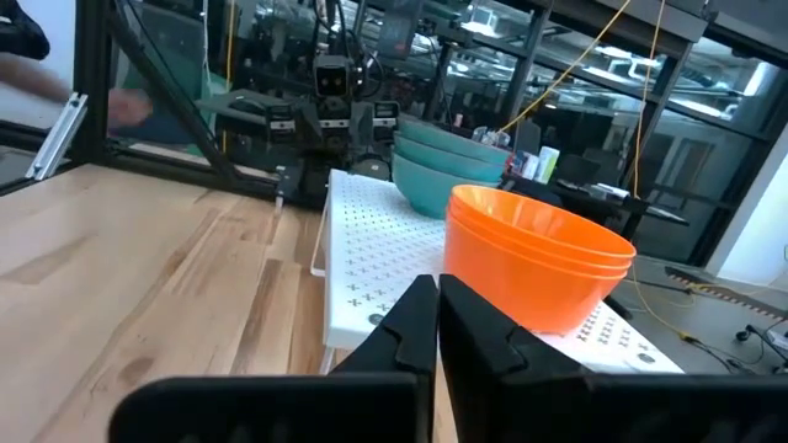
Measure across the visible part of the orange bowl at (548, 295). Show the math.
Real size: about 8.7 cm
Edges: (445, 257), (593, 306)
Size in the image = sqrt((593 - 445)^2 + (306 - 257)^2) = 156 px
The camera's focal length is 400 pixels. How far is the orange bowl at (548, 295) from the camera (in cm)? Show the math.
Distance = focal length * real size / size in the image = 400 * 8.7 / 156 = 22.3 cm
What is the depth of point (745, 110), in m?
3.673
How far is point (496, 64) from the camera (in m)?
3.273
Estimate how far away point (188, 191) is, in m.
0.638
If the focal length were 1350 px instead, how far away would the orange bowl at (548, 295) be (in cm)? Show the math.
Distance = focal length * real size / size in the image = 1350 * 8.7 / 156 = 75.3 cm
